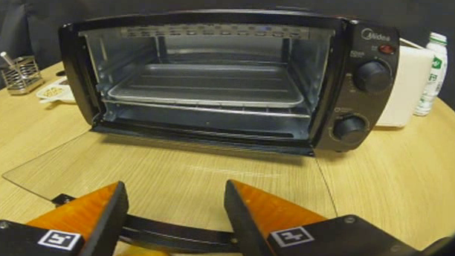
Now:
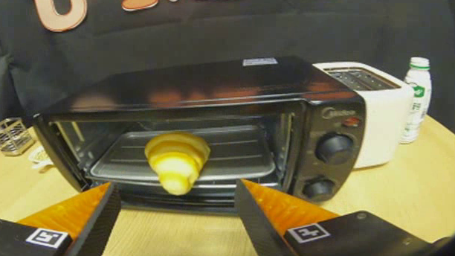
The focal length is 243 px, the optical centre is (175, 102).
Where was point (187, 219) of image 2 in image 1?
[205, 159]
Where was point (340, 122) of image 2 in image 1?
[377, 46]
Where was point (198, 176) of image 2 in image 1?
[224, 103]
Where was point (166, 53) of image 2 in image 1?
[191, 10]
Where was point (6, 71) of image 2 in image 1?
[23, 18]
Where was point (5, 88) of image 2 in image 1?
[20, 34]
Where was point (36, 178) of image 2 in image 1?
[42, 115]
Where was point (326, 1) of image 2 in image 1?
out of view
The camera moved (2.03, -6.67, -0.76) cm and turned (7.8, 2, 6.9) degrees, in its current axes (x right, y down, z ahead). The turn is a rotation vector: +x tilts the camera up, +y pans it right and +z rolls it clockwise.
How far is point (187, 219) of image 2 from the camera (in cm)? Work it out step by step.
Same point in image 1: (205, 159)
Lens distortion: too large to triangulate
Depth by eye ~ 27.3 cm
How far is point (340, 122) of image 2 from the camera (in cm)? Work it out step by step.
Same point in image 1: (377, 46)
Lens distortion: too large to triangulate
Depth by eye ~ 15.6 cm
